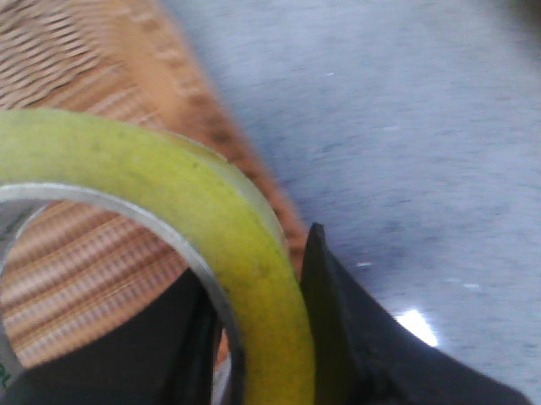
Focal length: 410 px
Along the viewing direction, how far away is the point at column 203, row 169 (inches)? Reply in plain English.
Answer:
Measured from the camera, the point at column 203, row 169 is 3.4 in away.
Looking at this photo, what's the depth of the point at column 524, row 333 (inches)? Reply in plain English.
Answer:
From the lens, the point at column 524, row 333 is about 9.3 in away.
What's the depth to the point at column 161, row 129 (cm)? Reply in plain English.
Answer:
From the lens, the point at column 161, row 129 is about 27.0 cm away.
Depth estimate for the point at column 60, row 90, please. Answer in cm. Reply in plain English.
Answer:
The estimated depth of the point at column 60, row 90 from the camera is 28.0 cm.
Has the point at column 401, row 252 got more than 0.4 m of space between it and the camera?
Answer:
No
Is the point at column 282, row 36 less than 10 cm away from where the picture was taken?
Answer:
No
